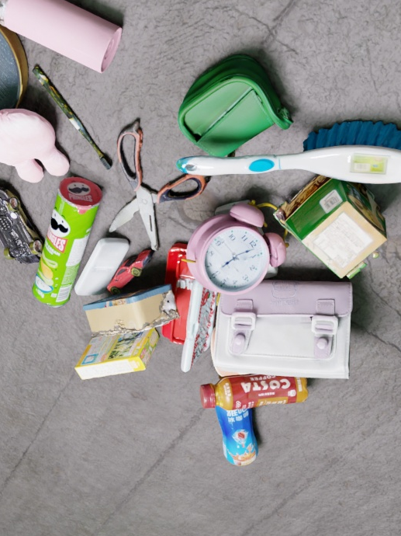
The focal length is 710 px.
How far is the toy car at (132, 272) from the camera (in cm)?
117.8
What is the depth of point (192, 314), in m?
1.107
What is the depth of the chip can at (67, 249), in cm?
117.9
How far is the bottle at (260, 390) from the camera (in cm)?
119.5
